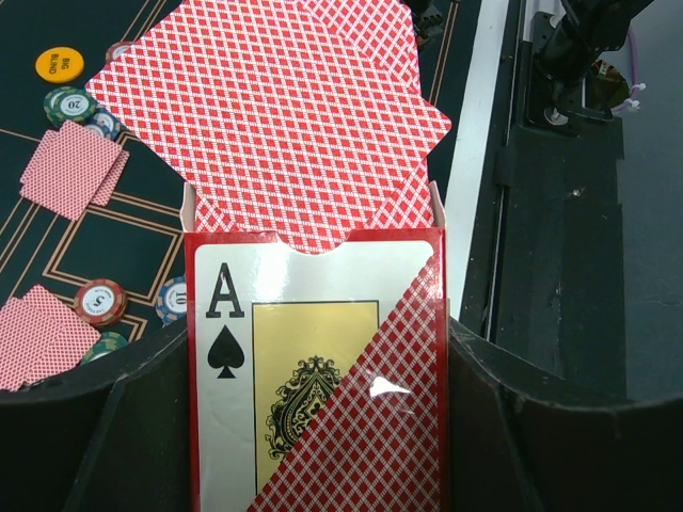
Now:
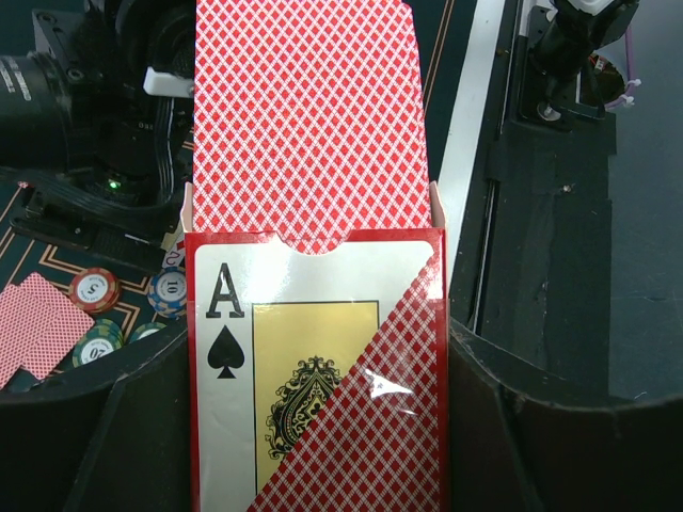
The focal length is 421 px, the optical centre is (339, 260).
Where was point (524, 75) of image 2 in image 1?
[530, 80]
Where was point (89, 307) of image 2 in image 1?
[95, 320]
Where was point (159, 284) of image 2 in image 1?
[167, 295]
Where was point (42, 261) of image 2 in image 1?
[45, 273]
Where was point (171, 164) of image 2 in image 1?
hidden
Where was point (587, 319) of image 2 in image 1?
[602, 325]
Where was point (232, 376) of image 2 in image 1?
on the gripper
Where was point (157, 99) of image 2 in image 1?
hidden
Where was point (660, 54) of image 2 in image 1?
[662, 59]
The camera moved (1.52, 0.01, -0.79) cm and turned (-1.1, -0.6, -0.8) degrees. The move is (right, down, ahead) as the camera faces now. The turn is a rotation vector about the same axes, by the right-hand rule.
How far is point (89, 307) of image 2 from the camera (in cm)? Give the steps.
Same point in image 1: (95, 320)
Lens distortion: small
Corrected for the turn = (95, 320) rotated by (1.1, 0.6, 0.8) degrees = (101, 308)
Disparity in x = 101 − 89 = 12 px
Pixels from centre = 101 − 339 = -238 px
Depth = (focal length × move right − pixels from centre × move ahead) ÷ disparity = (421 × 1.52 − (-238) × (-0.79)) ÷ 12 = (639.92 − 188.02) ÷ 12 = 451.9 ÷ 12 = 37.7 cm
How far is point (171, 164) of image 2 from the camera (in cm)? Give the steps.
Same point in image 1: hidden, so can't triangulate
Depth by eye ≈ 25.9 cm
